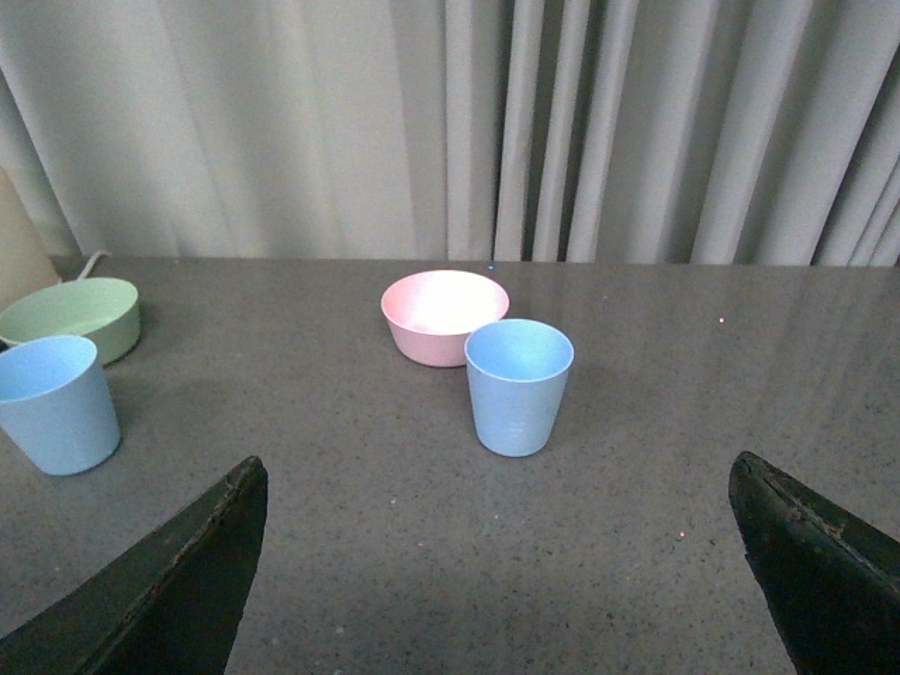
1. Going by the picture, should the mint-green bowl near (94, 308) be shifted left or right to make it more off-centre? Return JSON.
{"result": "left"}
2. Which image direction, left or right, takes a centred tool away from the mint-green bowl near (94, 308)? Return JSON.
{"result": "right"}
